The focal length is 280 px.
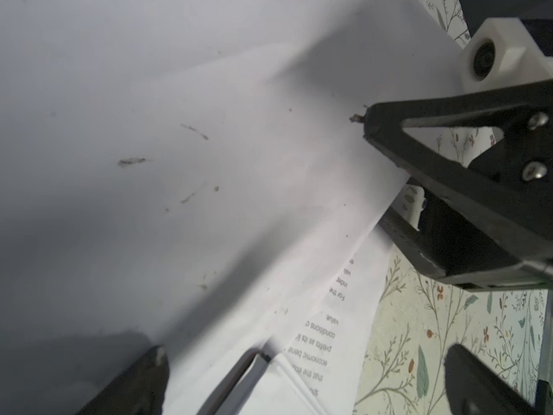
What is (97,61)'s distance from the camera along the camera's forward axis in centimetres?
9.8

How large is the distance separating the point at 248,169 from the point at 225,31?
57 millimetres

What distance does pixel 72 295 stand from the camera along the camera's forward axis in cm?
9.2

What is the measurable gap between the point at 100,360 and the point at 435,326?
217 millimetres

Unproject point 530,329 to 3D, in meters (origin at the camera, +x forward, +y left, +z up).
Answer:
(0.348, -0.342, -0.153)

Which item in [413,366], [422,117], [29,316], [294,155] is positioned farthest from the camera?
[413,366]

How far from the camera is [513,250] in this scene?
9.6cm

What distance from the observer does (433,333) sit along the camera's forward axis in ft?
0.681

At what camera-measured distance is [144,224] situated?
10.3 centimetres

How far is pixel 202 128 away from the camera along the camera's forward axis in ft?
0.380

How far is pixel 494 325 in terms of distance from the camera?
0.914 ft

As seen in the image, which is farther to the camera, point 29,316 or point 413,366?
point 413,366

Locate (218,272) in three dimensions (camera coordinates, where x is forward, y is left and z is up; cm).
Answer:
(11.6, 2.2, -2.4)

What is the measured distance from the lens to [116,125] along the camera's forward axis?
100 mm

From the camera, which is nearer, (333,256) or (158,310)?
(158,310)

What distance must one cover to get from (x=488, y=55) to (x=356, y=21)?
0.082 metres

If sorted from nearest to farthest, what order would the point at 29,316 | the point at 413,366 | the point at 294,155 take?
the point at 29,316, the point at 294,155, the point at 413,366

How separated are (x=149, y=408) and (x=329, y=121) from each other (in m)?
0.138

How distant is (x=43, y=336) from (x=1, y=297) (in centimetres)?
1.4

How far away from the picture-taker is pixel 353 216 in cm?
16.3

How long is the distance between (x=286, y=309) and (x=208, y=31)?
119mm

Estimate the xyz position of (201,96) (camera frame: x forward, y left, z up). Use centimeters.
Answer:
(11.6, 3.0, 4.2)

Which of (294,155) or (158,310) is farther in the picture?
(294,155)
